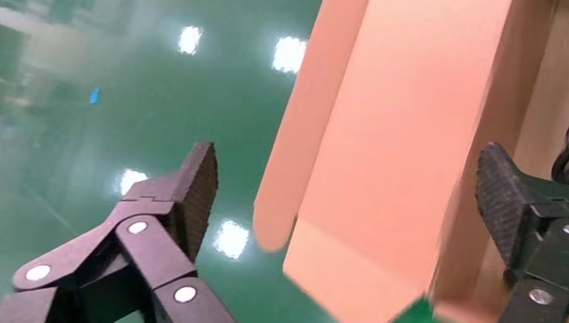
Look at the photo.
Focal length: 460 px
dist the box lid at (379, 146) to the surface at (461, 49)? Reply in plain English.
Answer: The distance from the box lid at (379, 146) to the surface at (461, 49) is 9.6 cm.
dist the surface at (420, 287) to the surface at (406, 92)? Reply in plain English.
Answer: The distance from the surface at (420, 287) to the surface at (406, 92) is 14.3 cm.
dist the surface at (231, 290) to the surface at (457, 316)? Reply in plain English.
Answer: The distance from the surface at (231, 290) to the surface at (457, 316) is 23.4 cm.
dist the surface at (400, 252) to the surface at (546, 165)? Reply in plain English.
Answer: The distance from the surface at (400, 252) to the surface at (546, 165) is 11.3 cm.
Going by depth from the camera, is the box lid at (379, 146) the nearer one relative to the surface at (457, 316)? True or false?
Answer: false
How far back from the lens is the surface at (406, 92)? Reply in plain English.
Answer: The surface at (406, 92) has a depth from the camera of 34.7 cm.
